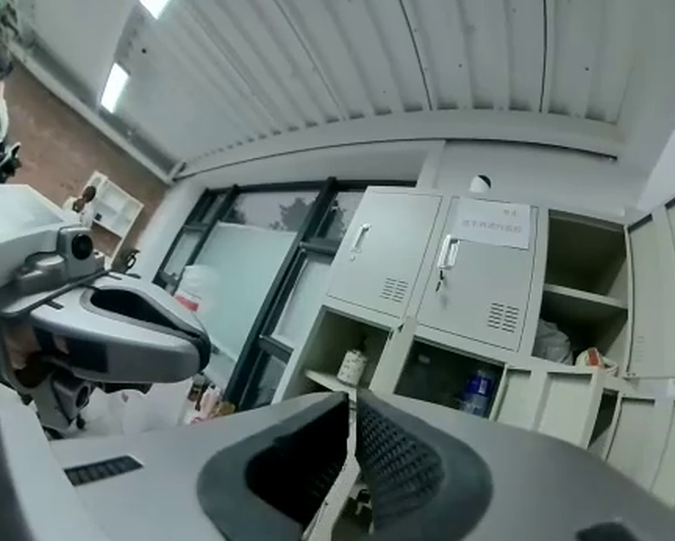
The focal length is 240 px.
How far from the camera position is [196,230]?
10.529 feet

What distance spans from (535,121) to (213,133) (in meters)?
3.369

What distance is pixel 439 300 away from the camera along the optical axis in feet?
1.876

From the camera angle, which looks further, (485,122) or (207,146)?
(207,146)

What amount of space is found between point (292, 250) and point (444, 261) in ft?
4.967

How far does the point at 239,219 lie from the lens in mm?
2760

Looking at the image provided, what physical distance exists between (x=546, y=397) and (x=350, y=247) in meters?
0.644

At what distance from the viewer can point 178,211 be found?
3430 mm

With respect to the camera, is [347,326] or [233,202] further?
[233,202]

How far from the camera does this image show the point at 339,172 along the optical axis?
205.6 cm

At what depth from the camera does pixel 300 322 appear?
1.770 meters

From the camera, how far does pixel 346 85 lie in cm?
150.5

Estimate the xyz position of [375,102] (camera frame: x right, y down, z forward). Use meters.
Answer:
(0.274, -1.263, 1.554)

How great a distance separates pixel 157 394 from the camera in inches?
49.67

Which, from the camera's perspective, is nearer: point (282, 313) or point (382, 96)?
point (382, 96)

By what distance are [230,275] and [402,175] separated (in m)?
1.894

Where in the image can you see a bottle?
(475,390)

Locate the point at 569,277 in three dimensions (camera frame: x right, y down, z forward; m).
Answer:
(0.920, 0.026, 0.706)
